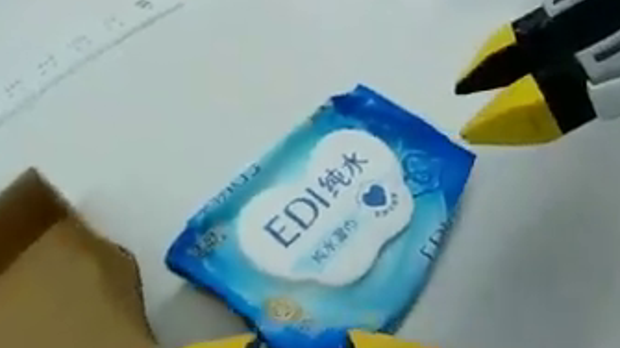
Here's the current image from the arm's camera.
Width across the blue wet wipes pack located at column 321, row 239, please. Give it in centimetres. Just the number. 11.6
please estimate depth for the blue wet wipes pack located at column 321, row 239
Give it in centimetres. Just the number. 20.4
